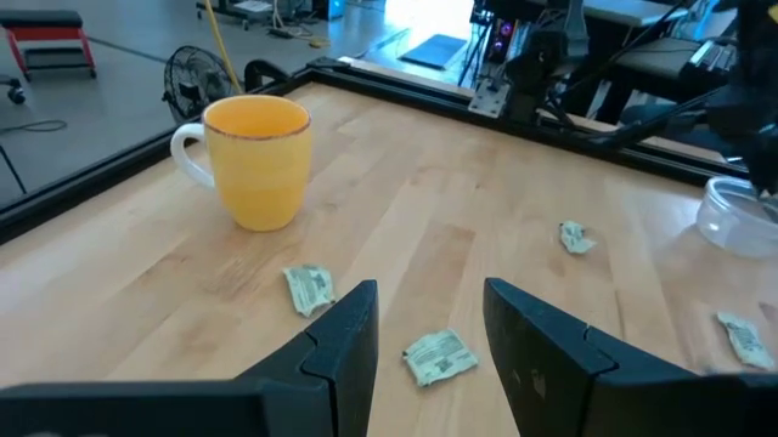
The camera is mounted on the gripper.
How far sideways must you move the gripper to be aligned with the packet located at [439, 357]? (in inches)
0.9 in right, more or less.
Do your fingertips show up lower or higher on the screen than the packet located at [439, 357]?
The fingertips are higher in the photo.
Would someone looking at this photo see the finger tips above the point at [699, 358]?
Yes.
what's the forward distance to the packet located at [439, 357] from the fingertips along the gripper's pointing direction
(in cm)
The packet located at [439, 357]: 13.3 cm.
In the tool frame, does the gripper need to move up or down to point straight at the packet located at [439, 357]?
It's down.
